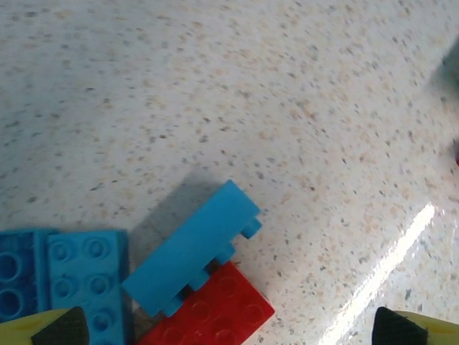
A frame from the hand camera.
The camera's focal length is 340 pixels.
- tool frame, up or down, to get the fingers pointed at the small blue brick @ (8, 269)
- Move the gripper down.
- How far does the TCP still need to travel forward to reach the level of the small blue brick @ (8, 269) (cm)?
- 4.9 cm ahead.
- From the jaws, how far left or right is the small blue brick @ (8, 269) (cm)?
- 9.9 cm to the left.
